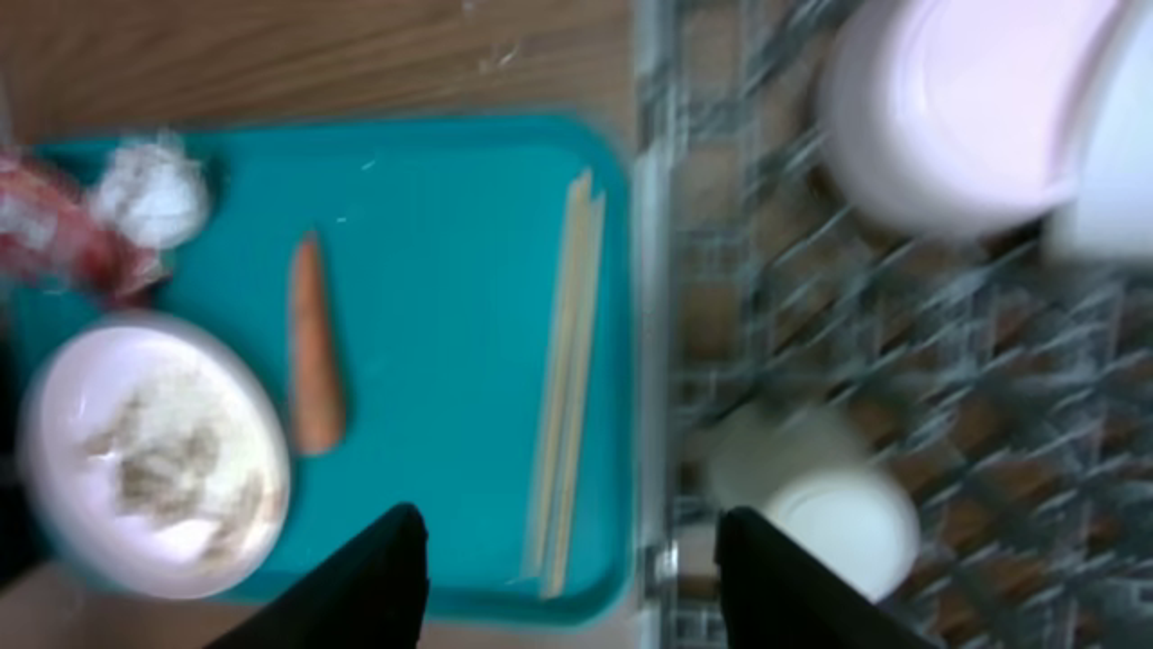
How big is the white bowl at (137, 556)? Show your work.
True span ~ 19.0 cm
Edge pixels: (37, 382), (278, 533)
Span in the image = sqrt((278 - 37)**2 + (533 - 382)**2) = 284 px
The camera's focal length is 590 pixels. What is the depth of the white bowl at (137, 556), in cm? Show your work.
Depth = focal length * true span / span in the image = 590 * 19.0 / 284 = 39.5 cm
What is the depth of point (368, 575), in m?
0.070
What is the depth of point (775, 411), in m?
0.288
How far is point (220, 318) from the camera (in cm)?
37.1
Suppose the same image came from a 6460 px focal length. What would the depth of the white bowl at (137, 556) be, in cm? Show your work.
Depth = focal length * true span / span in the image = 6460 * 19.0 / 284 = 432.2 cm
